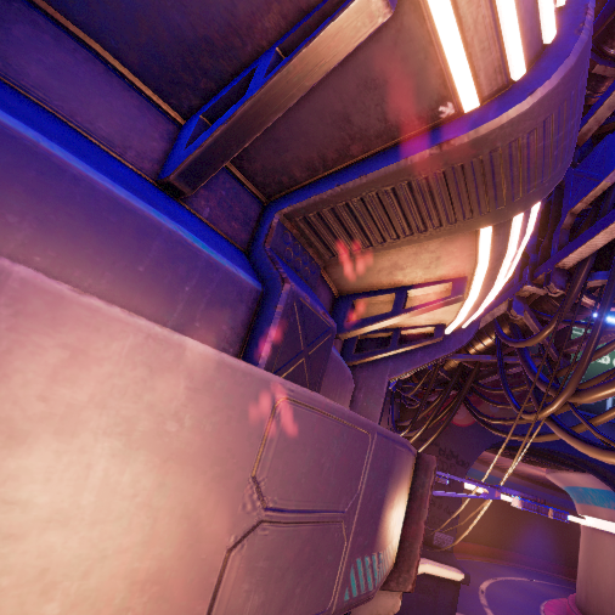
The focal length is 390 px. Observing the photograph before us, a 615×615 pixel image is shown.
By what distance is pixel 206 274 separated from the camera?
1.24m

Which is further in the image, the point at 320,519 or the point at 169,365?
the point at 320,519

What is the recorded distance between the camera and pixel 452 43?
3.64 feet

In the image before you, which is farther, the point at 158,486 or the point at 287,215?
the point at 287,215

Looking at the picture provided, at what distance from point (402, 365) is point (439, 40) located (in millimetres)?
2377

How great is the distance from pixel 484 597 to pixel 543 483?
29.5 m

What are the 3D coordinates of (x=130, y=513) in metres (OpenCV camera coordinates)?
(-0.34, 0.39, 0.74)

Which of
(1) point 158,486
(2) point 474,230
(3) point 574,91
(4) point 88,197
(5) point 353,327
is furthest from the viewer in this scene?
(5) point 353,327

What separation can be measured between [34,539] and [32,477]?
102 mm

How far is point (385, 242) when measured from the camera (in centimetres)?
176

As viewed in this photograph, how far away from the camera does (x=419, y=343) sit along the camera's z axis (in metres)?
2.93

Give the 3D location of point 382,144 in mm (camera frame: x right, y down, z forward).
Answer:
(270, -583, 1414)

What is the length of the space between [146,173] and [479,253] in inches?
62.2

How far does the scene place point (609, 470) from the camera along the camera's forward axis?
21.8 metres

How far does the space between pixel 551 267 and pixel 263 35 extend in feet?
18.1

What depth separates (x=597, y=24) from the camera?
5.91m

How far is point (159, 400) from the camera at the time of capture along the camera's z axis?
78 centimetres

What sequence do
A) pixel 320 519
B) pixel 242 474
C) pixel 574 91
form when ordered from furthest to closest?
pixel 574 91
pixel 320 519
pixel 242 474

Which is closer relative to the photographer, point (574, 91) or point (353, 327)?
point (574, 91)

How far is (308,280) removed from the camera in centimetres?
182

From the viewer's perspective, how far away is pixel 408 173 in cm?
141

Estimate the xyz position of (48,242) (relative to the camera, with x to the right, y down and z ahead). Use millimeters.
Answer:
(-605, -150, 938)

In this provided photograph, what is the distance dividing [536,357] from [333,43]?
9009 millimetres
